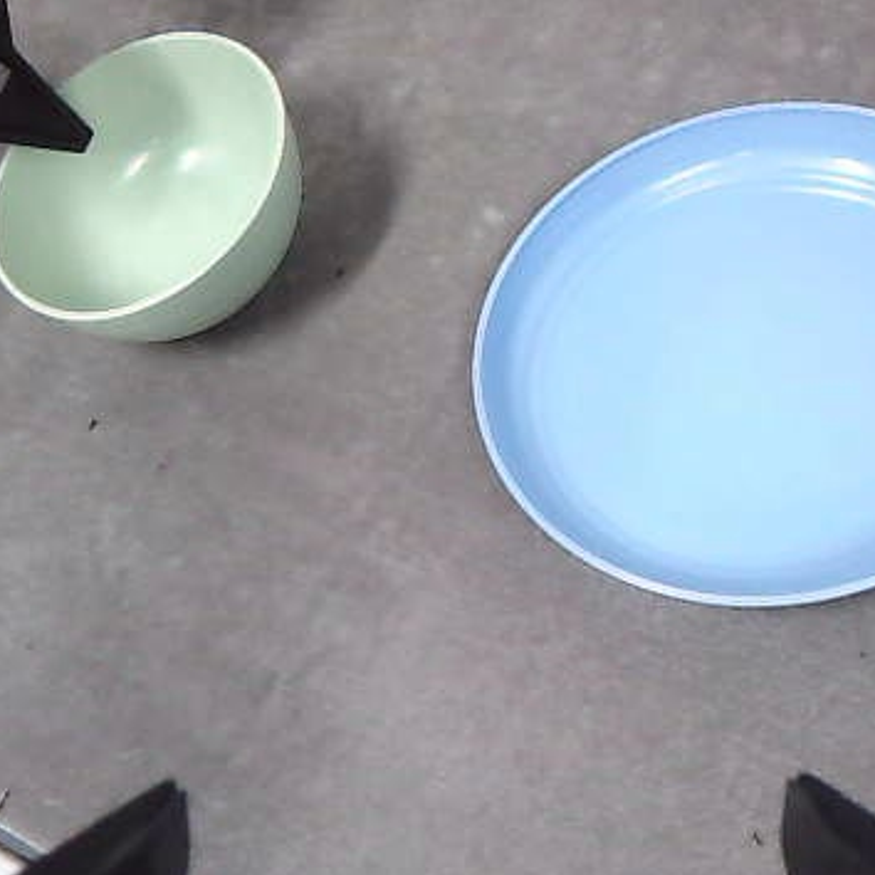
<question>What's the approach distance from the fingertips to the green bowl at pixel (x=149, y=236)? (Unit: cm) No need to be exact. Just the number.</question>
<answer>41</answer>
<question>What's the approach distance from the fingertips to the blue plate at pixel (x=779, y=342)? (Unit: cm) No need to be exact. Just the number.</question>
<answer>30</answer>
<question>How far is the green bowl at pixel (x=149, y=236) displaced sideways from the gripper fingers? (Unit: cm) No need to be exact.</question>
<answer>15 left</answer>
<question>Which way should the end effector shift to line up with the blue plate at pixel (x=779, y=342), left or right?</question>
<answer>right</answer>
